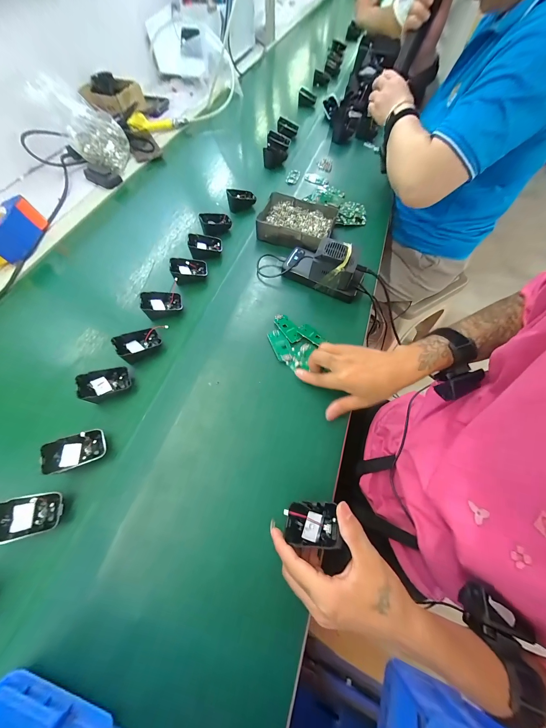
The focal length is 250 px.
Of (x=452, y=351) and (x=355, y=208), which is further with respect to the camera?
(x=355, y=208)

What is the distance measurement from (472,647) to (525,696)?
0.130ft

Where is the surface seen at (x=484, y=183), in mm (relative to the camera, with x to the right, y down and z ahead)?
(440, -375, 509)

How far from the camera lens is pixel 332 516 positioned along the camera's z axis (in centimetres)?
26.9

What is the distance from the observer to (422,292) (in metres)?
0.752

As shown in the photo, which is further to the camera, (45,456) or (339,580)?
(45,456)

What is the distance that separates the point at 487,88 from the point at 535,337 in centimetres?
46.0

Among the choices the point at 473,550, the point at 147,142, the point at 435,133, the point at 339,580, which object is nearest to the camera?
the point at 339,580

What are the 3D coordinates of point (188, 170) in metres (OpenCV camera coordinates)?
(-0.325, -0.744, 0.945)

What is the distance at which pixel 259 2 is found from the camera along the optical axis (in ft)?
3.381

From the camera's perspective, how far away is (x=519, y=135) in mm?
416

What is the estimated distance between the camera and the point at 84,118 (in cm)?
63.7

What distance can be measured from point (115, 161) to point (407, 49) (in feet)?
2.452

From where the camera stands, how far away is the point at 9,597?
0.941 ft

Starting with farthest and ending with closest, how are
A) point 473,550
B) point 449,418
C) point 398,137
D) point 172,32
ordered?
point 172,32
point 398,137
point 449,418
point 473,550

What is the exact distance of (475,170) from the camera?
451 mm

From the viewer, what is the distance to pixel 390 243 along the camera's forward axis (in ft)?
2.261

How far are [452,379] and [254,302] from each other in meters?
0.346

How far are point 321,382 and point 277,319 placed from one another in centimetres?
15.0

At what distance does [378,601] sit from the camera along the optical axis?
223 millimetres

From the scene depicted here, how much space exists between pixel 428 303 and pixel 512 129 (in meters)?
0.461

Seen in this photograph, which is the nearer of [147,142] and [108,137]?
[108,137]

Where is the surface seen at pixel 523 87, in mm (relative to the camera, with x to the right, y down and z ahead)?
(401, -443, 392)
